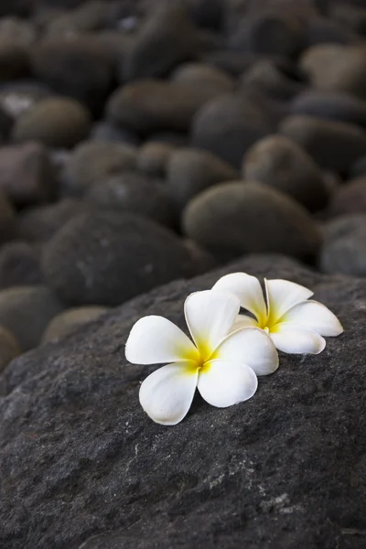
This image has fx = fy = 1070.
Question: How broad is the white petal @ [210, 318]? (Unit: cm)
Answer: Around 2.3 cm.

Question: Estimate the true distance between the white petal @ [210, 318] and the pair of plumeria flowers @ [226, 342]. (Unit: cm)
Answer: Around 1.3 cm.

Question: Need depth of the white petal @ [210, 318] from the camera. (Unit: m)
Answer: Around 0.498 m.

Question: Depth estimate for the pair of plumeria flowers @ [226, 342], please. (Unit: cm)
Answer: Around 49.6 cm.

